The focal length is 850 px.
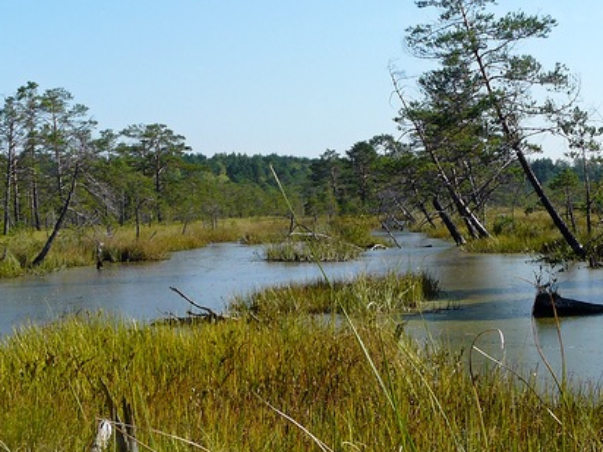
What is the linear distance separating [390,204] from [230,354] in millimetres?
11569

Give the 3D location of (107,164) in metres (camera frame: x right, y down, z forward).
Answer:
(-7.64, -2.41, 34.30)

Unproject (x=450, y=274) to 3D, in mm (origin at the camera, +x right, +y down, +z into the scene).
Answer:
(2871, 935, 16131)

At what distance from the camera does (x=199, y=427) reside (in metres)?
3.55

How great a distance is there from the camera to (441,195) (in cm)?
2307

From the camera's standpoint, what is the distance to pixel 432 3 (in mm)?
15866

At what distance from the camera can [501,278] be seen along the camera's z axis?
48.4 feet

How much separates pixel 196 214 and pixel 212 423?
159ft

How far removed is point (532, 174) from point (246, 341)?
1021 centimetres

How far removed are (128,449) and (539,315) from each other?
7319 millimetres

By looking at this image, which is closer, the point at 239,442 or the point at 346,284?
the point at 239,442

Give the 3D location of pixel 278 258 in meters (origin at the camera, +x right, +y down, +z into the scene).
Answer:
(-0.59, 0.87, 22.80)

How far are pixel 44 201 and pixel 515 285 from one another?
1646 inches

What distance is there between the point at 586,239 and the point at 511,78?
21.4 feet

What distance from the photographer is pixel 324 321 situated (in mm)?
7008

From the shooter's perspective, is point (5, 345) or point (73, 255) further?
point (73, 255)

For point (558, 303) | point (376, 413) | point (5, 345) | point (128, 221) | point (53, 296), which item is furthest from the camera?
point (128, 221)

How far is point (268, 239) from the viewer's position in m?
34.1

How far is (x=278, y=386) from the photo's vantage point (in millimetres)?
4755

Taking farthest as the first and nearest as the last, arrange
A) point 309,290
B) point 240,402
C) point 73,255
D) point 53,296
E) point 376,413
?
1. point 73,255
2. point 53,296
3. point 309,290
4. point 240,402
5. point 376,413

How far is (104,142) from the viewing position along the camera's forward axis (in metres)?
40.7

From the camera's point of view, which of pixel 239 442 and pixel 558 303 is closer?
pixel 239 442

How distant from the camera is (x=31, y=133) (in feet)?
125
